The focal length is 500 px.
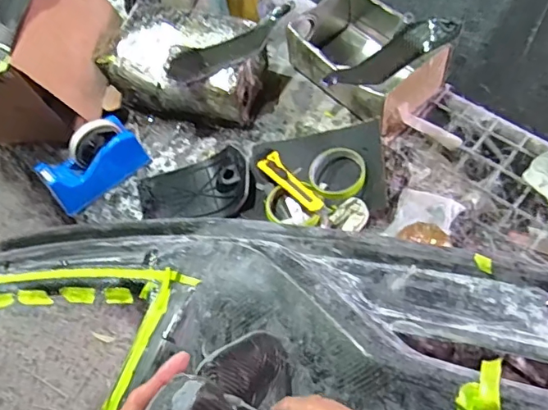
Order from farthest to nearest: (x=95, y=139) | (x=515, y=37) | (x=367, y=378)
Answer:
(x=515, y=37) → (x=95, y=139) → (x=367, y=378)

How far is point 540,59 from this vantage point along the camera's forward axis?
4.457 feet

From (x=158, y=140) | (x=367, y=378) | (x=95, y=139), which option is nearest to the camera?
(x=367, y=378)

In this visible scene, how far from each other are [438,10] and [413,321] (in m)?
1.279

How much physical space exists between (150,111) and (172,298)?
451 mm

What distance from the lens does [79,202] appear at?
0.804m

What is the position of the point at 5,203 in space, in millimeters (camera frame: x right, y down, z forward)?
(-950, -4, 1751)

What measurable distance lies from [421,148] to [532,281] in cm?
34.5

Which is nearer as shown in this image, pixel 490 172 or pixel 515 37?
pixel 490 172

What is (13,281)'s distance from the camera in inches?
25.41

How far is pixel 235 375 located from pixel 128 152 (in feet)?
1.709

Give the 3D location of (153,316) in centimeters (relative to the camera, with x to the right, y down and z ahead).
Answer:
(-13.8, 12.7, 56.7)

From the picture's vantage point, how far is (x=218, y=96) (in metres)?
0.816

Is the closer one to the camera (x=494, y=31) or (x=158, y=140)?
(x=158, y=140)

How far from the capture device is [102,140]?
2.557 feet

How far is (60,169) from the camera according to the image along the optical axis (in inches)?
30.75

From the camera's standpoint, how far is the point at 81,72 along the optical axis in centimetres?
82.3

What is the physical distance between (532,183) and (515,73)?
775 millimetres

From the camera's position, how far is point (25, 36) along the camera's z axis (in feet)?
2.377

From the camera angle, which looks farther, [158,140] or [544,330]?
[158,140]

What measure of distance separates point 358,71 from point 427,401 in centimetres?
53.0

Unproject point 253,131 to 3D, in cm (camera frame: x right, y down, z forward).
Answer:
(-3.6, -13.0, 87.9)

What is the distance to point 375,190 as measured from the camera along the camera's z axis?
75.9cm
